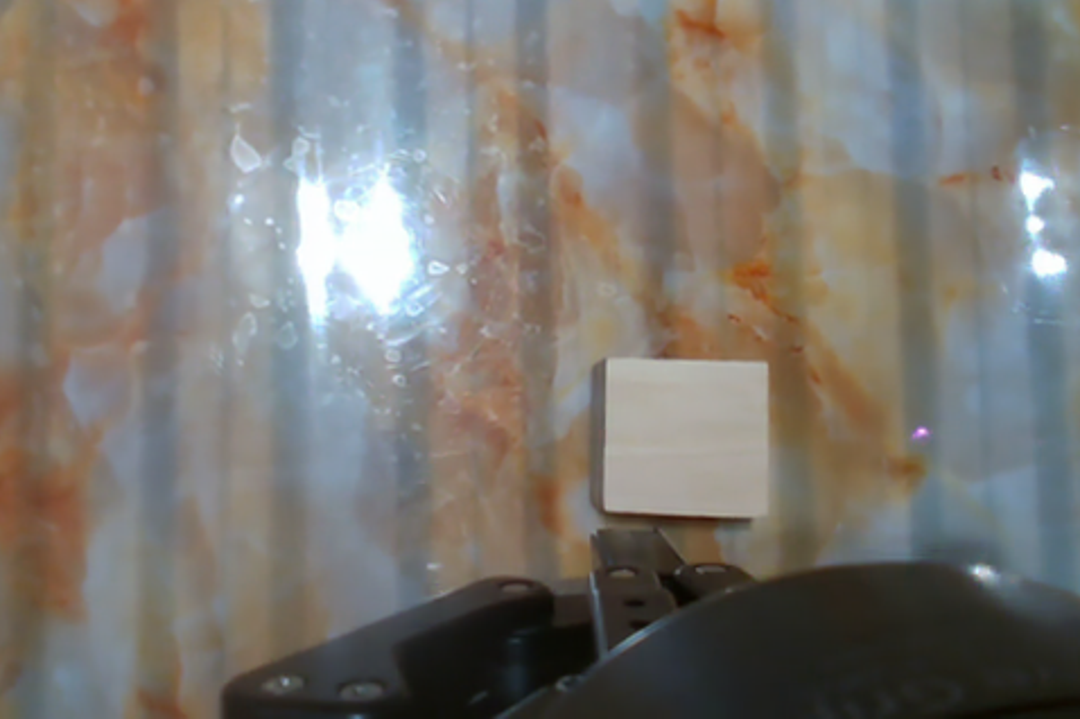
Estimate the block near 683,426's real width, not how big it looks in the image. 5.2 centimetres
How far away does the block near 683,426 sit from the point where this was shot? 31.9 centimetres
